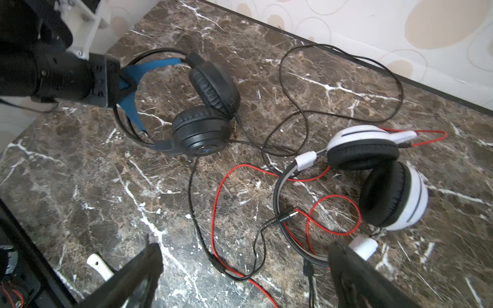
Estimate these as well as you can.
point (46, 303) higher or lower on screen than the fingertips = lower
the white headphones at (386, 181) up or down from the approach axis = down
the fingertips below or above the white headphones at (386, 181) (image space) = below
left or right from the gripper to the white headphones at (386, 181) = right
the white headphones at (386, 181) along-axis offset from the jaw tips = 13 centimetres
